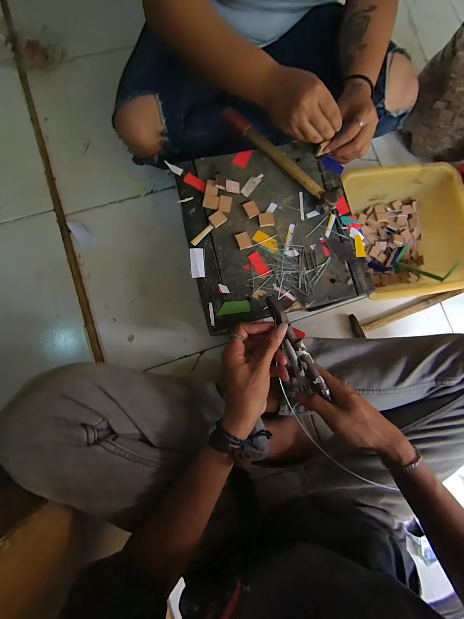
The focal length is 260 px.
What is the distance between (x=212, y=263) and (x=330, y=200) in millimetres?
214

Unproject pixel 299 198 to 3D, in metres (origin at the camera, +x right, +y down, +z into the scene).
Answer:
(0.111, -0.183, 0.431)

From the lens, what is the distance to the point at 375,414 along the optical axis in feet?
1.12

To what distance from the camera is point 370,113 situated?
0.39m

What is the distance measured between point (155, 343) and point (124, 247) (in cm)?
23.2

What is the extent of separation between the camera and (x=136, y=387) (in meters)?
0.36

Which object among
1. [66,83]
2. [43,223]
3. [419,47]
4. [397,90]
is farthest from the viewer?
[419,47]

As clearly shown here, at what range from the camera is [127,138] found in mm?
467

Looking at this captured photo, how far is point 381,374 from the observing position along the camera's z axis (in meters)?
0.44

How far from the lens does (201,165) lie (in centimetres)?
42.2

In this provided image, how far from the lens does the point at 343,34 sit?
46.7 centimetres

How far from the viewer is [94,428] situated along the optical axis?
0.29 m

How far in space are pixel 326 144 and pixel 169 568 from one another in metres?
0.61

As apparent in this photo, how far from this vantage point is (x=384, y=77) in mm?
474

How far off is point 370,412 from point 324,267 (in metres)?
0.22

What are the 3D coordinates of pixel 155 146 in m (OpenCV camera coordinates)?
(-0.138, -0.291, 0.467)

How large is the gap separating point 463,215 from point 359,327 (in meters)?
0.31

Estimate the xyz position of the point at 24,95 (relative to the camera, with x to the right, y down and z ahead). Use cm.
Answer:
(-47.8, -49.2, 60.1)

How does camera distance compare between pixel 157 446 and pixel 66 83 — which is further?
pixel 66 83

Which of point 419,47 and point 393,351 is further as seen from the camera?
point 419,47

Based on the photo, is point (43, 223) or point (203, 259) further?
point (43, 223)

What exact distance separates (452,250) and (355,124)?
374mm

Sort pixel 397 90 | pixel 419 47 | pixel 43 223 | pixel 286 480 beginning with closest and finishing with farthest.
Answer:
1. pixel 286 480
2. pixel 397 90
3. pixel 43 223
4. pixel 419 47
